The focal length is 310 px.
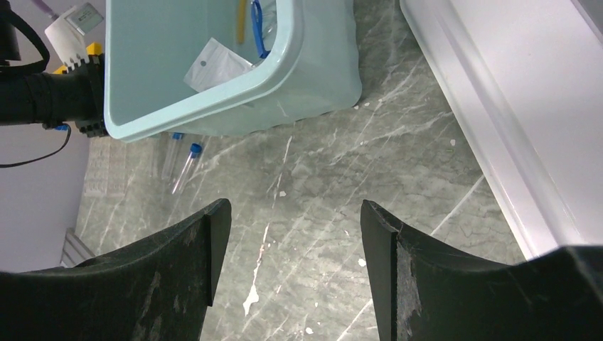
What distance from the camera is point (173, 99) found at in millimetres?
319

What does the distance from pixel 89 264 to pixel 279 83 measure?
125mm

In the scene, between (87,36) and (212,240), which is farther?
(87,36)

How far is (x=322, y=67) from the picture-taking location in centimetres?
20.6

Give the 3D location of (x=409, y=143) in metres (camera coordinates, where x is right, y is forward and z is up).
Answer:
(0.088, 0.265, 0.022)

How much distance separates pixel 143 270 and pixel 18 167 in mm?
703

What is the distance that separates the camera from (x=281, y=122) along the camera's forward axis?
33.3cm

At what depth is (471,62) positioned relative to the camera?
0.230 meters

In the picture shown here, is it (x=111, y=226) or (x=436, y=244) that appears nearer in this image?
(x=436, y=244)

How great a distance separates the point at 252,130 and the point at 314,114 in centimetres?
8.6

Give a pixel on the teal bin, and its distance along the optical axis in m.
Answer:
[214,93], 0.190 m

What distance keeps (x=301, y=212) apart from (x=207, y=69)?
18.8cm

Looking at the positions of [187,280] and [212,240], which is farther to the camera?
[212,240]

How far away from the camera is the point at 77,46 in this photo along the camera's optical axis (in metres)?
0.368

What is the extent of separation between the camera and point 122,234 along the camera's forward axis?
53.1cm

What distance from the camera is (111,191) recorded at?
566 mm

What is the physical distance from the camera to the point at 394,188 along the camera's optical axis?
0.270m

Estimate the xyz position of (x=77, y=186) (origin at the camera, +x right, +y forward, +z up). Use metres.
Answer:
(-0.486, 0.647, -0.037)
